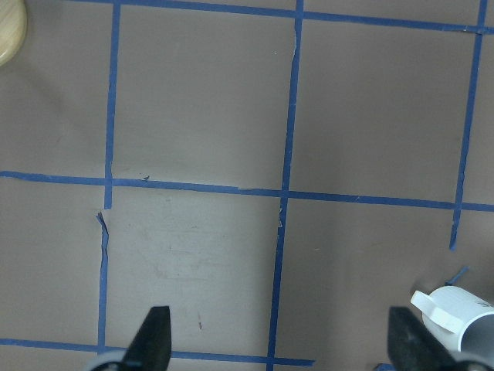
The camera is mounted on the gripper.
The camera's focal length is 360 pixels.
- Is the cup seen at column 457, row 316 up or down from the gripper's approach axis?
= Down
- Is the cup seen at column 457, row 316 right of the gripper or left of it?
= right
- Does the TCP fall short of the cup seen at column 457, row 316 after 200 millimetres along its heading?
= Yep
